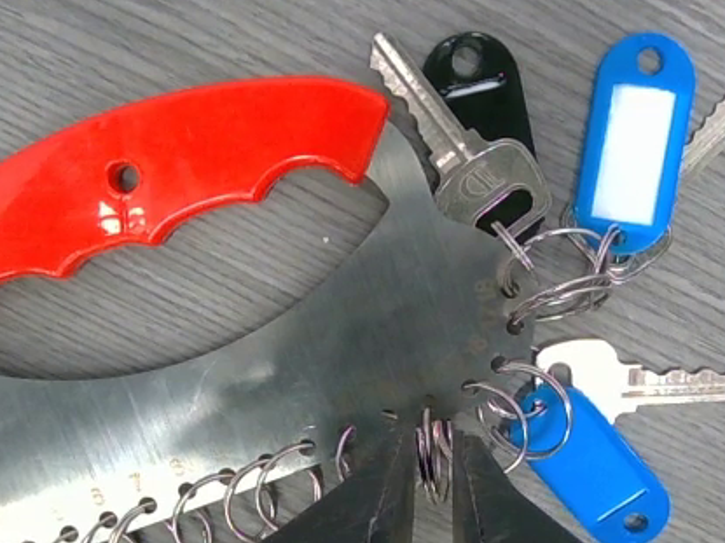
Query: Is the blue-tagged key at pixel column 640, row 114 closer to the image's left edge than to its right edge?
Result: No.
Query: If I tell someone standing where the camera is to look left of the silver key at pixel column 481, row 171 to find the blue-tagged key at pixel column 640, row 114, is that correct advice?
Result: No.
